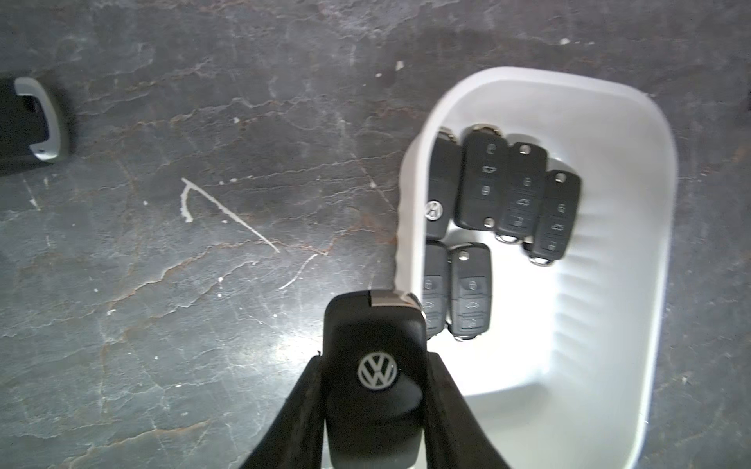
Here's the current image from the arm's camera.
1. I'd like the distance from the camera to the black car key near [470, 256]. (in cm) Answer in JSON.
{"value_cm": 18.3}
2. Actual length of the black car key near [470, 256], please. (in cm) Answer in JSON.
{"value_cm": 6.6}
